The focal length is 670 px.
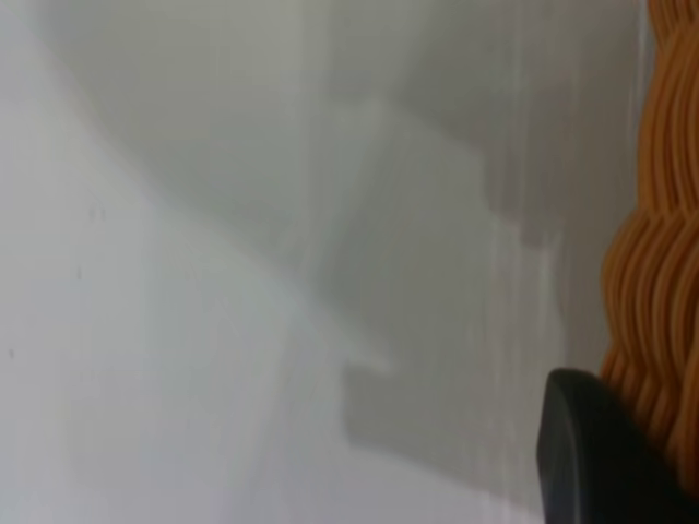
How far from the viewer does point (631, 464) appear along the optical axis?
0.311 ft

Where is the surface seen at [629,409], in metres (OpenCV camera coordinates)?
(0.045, 0.023, 0.112)

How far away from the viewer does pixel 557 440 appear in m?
0.114

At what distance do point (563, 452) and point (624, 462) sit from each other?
0.049 feet

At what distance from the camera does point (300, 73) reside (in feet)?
0.581

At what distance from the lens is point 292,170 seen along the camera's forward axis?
0.182 meters

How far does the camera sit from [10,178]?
0.208 meters

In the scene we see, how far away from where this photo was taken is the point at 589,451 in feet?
0.322

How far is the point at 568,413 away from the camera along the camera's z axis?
4.35 inches

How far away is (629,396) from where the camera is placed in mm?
113

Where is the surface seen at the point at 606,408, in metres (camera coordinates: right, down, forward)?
(0.041, 0.023, 0.110)

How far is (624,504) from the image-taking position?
0.085 metres

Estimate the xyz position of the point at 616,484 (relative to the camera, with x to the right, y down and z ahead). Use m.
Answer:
(0.035, 0.029, 0.090)
